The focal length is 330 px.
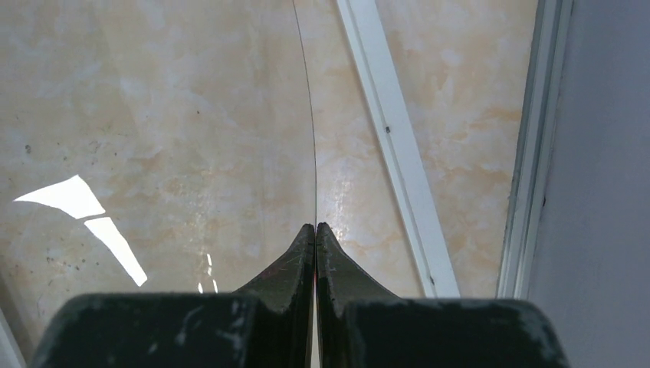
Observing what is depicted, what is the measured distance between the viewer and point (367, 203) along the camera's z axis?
266 mm

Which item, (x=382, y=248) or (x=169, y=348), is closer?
(x=169, y=348)

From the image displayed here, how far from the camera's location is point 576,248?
0.958ft

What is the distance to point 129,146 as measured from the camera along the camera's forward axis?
0.804ft

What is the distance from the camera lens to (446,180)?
0.271 meters

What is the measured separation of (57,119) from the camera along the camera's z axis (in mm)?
239

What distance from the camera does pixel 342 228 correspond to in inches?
10.46

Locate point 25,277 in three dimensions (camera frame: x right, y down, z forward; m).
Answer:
(-0.225, 0.069, 0.246)

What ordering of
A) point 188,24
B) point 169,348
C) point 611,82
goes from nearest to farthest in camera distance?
1. point 169,348
2. point 188,24
3. point 611,82

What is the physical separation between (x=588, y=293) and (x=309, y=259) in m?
0.295

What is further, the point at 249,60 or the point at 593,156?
the point at 593,156

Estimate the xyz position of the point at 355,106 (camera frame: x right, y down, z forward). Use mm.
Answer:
(23, -62, 258)

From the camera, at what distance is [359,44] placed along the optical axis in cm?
23.7

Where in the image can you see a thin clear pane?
(153, 115)

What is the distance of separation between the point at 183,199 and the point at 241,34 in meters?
0.132

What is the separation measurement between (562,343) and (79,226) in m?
0.418

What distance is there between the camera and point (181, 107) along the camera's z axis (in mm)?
246

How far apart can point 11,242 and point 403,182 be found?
293 mm
